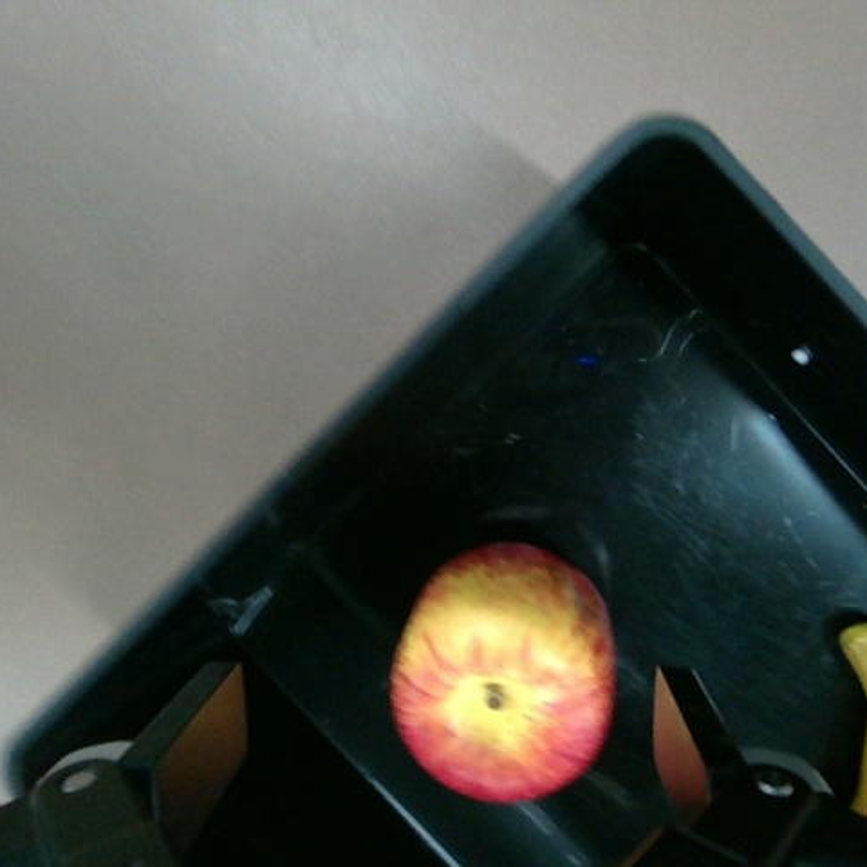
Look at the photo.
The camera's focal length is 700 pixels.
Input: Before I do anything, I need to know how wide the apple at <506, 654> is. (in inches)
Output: around 2.6 inches
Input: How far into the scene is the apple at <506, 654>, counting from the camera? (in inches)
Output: around 7.6 inches
